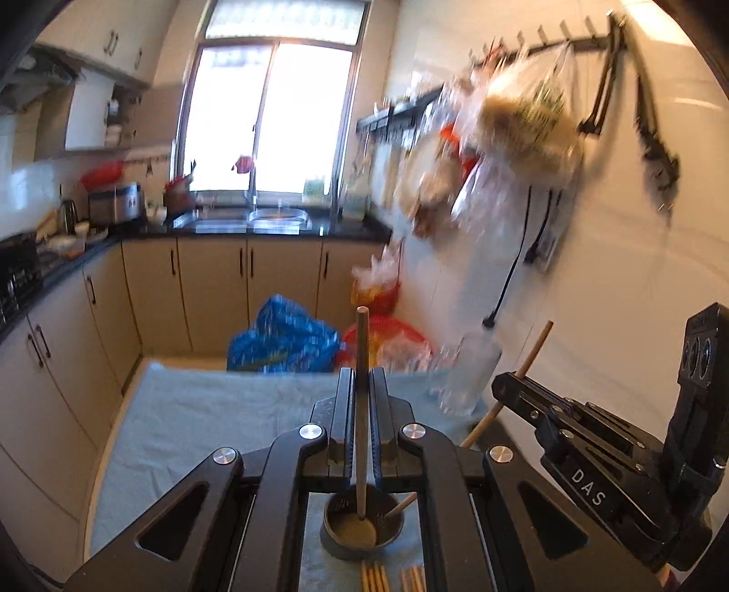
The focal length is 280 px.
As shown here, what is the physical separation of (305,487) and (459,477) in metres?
0.044

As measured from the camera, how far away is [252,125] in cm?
147.4

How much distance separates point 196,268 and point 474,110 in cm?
132.3

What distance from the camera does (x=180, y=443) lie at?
1.095ft

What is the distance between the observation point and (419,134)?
979mm

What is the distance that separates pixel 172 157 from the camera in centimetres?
133.5

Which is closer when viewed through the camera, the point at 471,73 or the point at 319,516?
the point at 319,516

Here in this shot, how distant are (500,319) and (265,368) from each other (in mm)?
658

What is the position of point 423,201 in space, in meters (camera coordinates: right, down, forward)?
(0.197, -0.330, 0.847)

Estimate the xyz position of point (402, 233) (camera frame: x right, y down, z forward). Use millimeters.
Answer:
(184, -325, 1265)

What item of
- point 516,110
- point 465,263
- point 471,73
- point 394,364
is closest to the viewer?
point 516,110

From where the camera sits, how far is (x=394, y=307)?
4.376 ft

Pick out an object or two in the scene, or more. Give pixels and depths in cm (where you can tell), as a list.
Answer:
- dark grey utensil holder (360, 529): 23.9 cm
- dark chopstick (362, 346)
- blue bag (283, 338): 83.5 cm
- blue-grey cloth (192, 410): 39.9 cm

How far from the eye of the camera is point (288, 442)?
77mm

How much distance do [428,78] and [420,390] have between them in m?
0.945

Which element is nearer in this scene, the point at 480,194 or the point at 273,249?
the point at 480,194

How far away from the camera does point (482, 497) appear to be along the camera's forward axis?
62 mm

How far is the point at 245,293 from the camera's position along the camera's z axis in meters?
1.340
